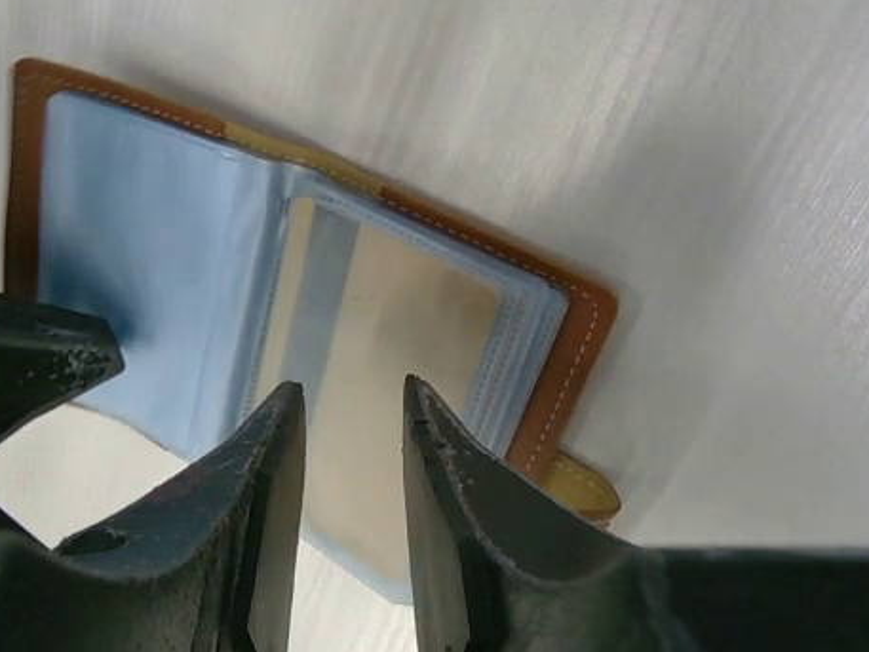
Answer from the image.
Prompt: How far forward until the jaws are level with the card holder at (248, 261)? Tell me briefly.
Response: The approach-axis offset between the TCP and the card holder at (248, 261) is 46 mm.

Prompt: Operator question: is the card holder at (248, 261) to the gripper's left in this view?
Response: yes

